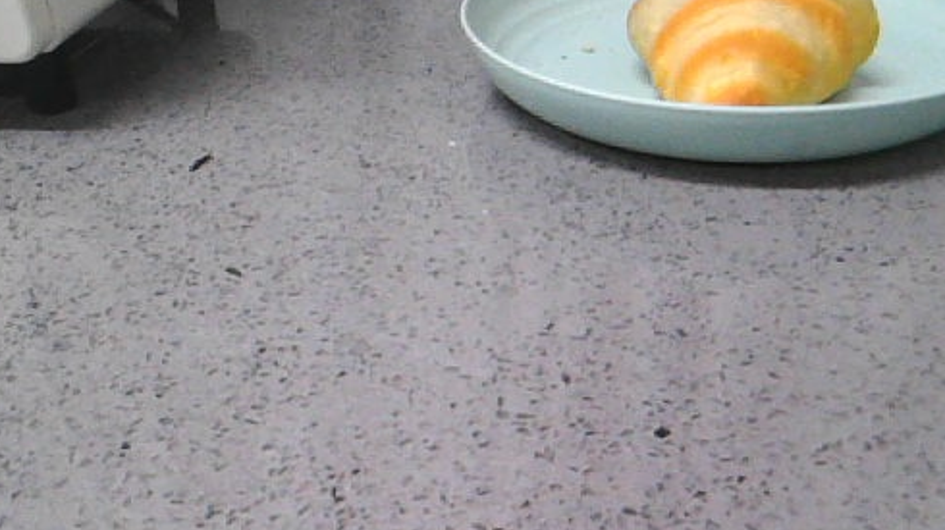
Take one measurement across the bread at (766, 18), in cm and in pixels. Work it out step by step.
Actual span ~ 8.3 cm
Edges: (629, 18), (876, 18)
Apparent span = 876 - 629 = 247 px
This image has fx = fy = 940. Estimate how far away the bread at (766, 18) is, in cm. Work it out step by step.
Distance from the camera = focal length * actual span / apparent span = 940 * 8.3 / 247 = 31.6 cm
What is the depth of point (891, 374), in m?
0.219
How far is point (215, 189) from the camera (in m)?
0.302
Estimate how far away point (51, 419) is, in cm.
21.4
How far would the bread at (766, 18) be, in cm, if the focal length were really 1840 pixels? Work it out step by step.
Distance from the camera = focal length * actual span / apparent span = 1840 * 8.3 / 247 = 61.8 cm
